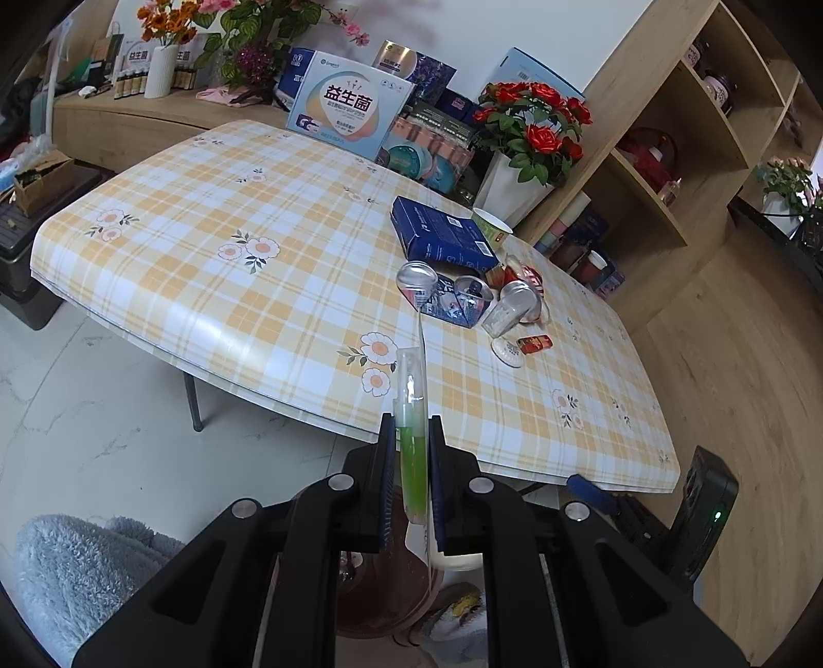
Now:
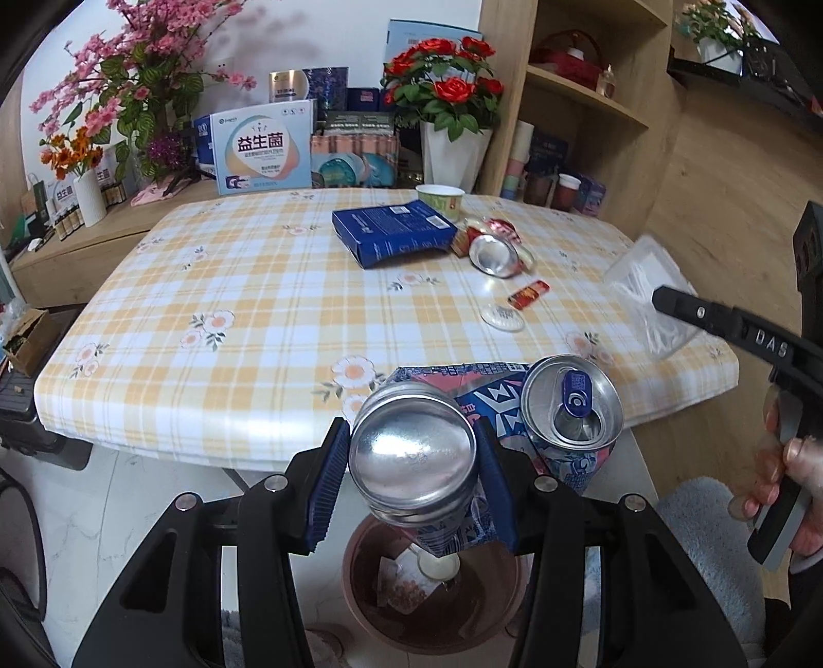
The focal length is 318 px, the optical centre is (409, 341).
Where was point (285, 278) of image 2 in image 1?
[336, 235]
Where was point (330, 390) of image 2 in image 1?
[355, 357]
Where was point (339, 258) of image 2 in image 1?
[389, 240]
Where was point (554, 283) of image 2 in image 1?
[556, 343]
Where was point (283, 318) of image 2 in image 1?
[326, 272]
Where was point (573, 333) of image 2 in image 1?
[559, 391]
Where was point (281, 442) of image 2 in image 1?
[294, 386]
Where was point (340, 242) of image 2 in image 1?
[392, 226]
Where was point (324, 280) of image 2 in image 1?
[371, 254]
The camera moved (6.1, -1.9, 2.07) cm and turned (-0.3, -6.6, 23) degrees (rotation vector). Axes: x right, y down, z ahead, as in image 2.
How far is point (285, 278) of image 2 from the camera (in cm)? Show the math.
Same point in image 1: (336, 235)
Lens distortion: too large to triangulate
Estimated depth: about 37.7 cm
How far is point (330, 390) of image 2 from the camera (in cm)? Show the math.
Same point in image 1: (355, 357)
Lens distortion: small
Without the rotation = (355, 357) rotated by (0.3, 6.6, -23) degrees = (401, 368)
Shift in x = 401 - 330 = 71 px
Pixels from centre = 401 - 409 = -8 px
Depth = (focal length * move right - pixels from centre * move ahead) / shift = (318 * 6.1 - (-8) * 2.07) / 71 = (1939.8 - (-16.56)) / 71 = 1956.36 / 71 = 27.6 cm
